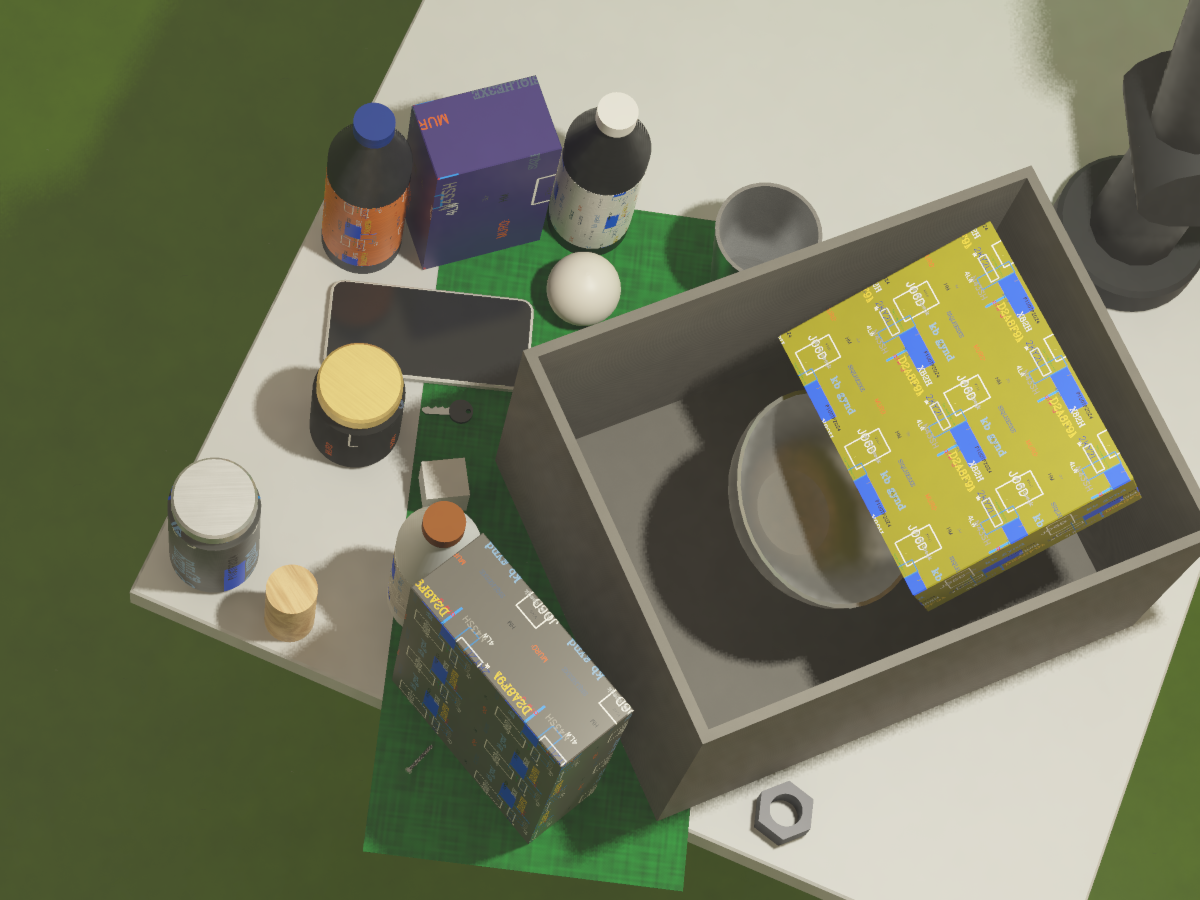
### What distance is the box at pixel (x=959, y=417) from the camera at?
I'd estimate 6.8 feet.

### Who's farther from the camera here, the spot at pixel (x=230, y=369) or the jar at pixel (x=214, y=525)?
The farther one is the spot at pixel (x=230, y=369).

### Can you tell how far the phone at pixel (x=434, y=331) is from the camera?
I'd say 7.5 feet.

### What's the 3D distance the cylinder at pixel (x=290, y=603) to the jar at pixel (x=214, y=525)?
About 0.3 feet apart.

